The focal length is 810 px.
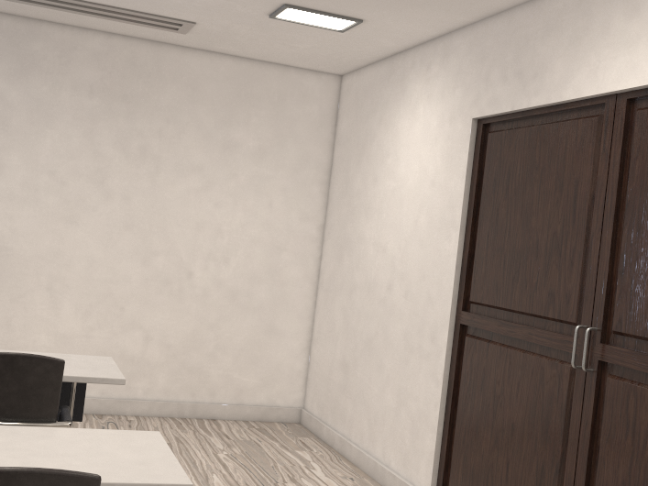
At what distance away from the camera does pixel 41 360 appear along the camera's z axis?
3226 millimetres

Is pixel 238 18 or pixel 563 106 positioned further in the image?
pixel 238 18

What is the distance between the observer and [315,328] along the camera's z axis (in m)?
6.78

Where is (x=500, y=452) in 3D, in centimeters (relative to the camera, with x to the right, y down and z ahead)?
(91, 108, 430)

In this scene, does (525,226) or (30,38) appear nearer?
(525,226)

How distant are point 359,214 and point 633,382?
2.98 m

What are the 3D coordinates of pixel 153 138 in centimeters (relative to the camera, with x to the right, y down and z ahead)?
(-134, -82, 629)

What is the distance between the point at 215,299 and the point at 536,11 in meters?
3.41

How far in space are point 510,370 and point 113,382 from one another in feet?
6.63

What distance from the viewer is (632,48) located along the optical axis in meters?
3.63

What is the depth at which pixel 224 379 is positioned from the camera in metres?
6.58

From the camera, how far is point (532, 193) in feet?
14.0

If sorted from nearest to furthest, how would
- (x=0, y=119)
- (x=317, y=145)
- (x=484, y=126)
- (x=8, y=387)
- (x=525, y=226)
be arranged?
(x=8, y=387)
(x=525, y=226)
(x=484, y=126)
(x=0, y=119)
(x=317, y=145)

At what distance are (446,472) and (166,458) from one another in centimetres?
262

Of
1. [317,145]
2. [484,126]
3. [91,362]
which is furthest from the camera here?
[317,145]

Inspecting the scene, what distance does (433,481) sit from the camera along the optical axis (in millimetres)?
4823

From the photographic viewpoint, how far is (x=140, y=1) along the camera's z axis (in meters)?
5.16

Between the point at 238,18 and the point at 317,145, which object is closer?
the point at 238,18

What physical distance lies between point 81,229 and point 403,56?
2.73 m

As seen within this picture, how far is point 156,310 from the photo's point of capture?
6358 millimetres

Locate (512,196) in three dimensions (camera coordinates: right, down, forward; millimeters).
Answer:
(1012, -250, 4438)

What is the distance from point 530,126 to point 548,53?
1.28ft

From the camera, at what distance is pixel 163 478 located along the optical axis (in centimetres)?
236
